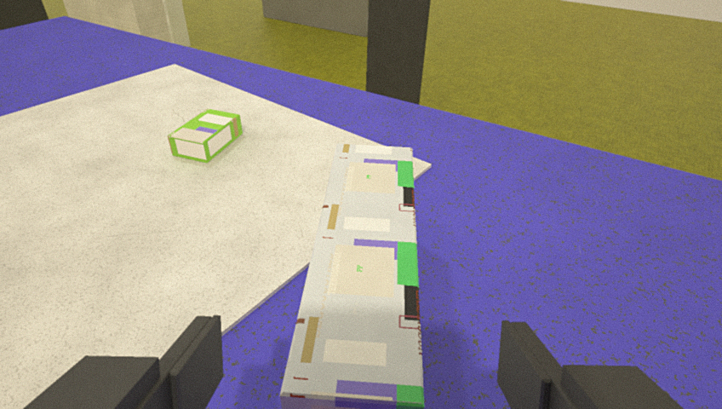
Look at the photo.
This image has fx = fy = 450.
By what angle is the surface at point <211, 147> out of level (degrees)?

90

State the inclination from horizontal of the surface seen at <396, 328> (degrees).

0

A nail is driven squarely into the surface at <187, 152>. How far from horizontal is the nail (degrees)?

0

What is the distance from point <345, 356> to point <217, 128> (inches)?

9.9

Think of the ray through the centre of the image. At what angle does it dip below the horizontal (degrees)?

37

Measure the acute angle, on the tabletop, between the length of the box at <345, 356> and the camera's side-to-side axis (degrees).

86

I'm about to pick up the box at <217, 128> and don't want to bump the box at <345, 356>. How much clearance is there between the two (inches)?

4.8

